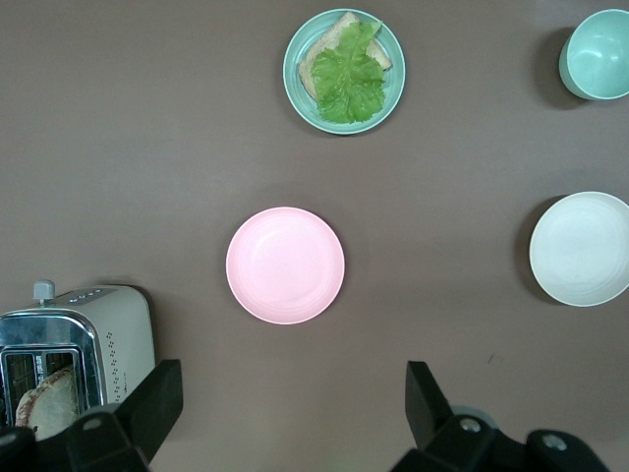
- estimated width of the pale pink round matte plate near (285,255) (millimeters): 198
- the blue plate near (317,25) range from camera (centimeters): 61.6
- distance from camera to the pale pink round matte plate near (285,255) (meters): 0.655
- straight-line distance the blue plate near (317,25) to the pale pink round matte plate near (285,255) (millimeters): 382
